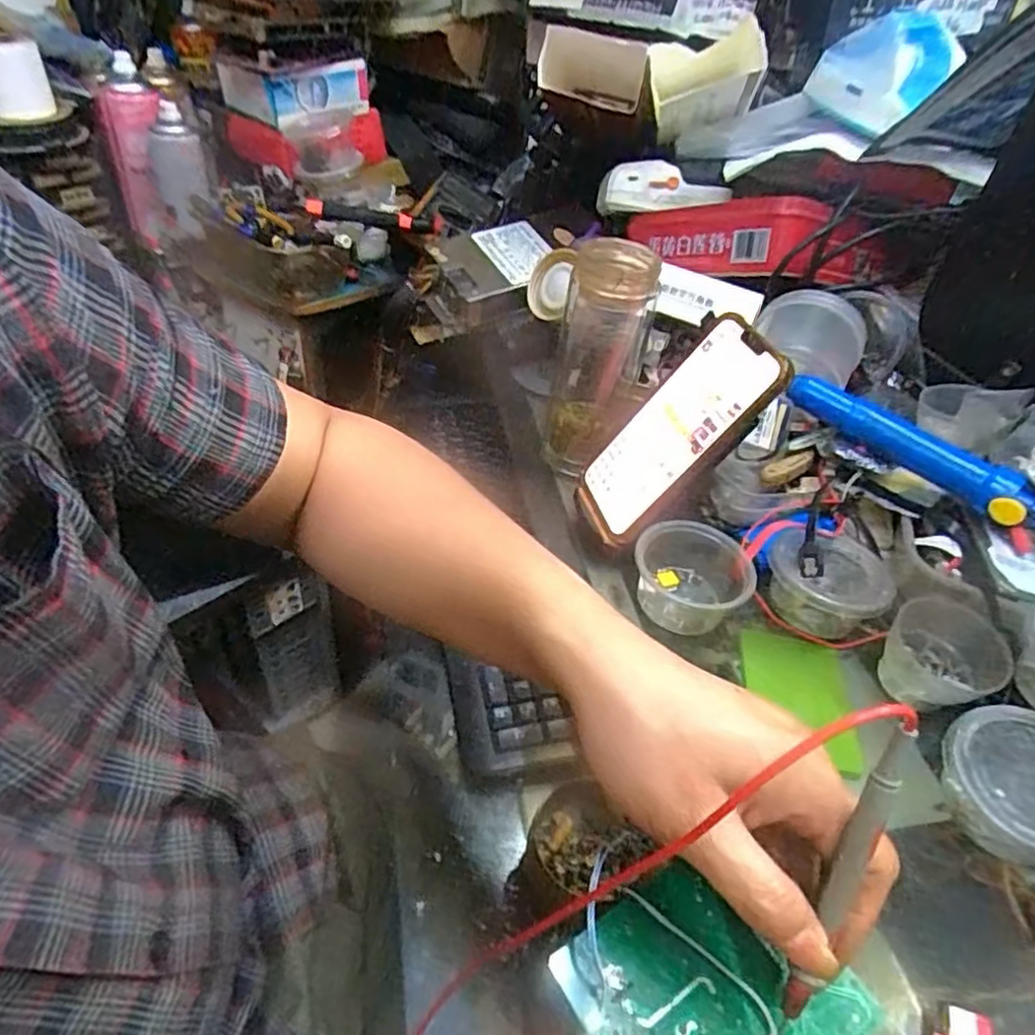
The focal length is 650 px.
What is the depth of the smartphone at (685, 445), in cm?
44.7
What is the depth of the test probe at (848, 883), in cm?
24.0
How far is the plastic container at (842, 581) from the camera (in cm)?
44.4
